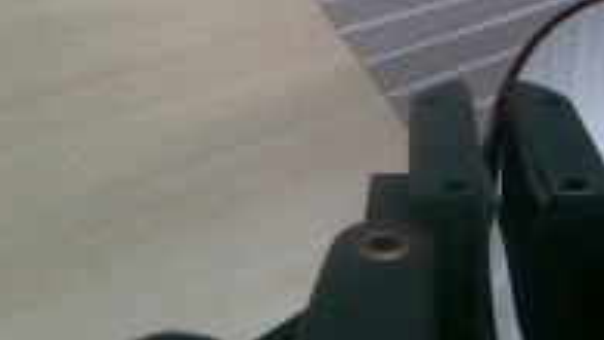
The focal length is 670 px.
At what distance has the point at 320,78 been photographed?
18.8cm

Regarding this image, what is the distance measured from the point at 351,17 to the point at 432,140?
121 millimetres

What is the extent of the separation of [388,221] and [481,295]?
0.016 metres

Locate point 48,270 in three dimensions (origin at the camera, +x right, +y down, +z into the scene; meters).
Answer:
(-0.050, 0.020, 0.150)

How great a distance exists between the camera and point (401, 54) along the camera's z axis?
0.199 metres

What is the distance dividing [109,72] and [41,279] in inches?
2.12

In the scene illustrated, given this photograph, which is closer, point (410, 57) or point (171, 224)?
point (171, 224)

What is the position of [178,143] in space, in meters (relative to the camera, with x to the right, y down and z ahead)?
(-0.029, -0.007, 0.170)

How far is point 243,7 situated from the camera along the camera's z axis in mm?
196

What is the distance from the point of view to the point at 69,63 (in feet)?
0.576

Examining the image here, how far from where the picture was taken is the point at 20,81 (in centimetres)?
17.1

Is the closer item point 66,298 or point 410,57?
point 66,298

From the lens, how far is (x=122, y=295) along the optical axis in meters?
0.150

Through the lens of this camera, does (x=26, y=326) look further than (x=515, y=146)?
Yes

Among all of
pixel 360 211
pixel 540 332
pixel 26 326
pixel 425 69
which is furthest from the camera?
pixel 425 69

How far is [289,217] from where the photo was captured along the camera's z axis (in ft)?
0.542

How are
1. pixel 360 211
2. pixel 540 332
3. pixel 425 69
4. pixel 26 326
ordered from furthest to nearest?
pixel 425 69 → pixel 360 211 → pixel 26 326 → pixel 540 332

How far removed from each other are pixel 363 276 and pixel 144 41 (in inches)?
5.20

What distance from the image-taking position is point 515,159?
0.089 meters

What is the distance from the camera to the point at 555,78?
0.163 metres

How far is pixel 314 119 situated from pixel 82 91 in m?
0.057

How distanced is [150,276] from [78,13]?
75 mm

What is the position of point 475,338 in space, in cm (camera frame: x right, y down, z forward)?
(2.1, 2.0, 8.2)
